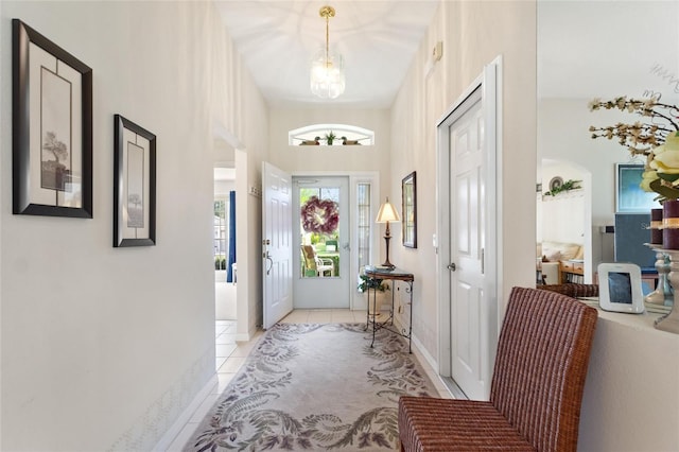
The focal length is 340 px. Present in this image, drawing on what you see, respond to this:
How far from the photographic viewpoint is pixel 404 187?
4.08 metres

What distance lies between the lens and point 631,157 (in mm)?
1109

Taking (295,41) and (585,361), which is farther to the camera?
(295,41)

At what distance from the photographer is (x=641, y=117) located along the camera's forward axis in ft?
3.51

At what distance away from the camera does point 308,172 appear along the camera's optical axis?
16.4 feet

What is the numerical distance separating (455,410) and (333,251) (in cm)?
377

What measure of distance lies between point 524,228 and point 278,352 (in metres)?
2.63

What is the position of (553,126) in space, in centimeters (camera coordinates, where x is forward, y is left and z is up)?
(142, -89, 41)

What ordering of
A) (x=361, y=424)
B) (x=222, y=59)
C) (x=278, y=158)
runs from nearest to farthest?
(x=361, y=424) → (x=222, y=59) → (x=278, y=158)

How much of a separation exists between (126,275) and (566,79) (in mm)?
2065

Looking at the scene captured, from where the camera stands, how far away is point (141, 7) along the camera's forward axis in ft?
5.61

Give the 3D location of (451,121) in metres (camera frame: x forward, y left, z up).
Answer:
(2.62, -0.86, 0.80)

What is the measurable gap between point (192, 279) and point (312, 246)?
2.86 m

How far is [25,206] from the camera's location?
3.41 ft

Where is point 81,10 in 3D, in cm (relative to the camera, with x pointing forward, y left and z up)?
(130, 98, 82)

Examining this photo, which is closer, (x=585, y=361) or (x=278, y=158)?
(x=585, y=361)

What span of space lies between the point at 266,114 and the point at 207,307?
311 centimetres

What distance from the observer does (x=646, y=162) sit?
1062 mm

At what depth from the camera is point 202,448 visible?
1.94 m

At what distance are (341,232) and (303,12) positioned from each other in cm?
299

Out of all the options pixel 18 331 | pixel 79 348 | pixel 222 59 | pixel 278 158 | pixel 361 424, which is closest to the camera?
pixel 18 331

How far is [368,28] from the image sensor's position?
10.0ft

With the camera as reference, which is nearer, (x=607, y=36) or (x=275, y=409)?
(x=607, y=36)
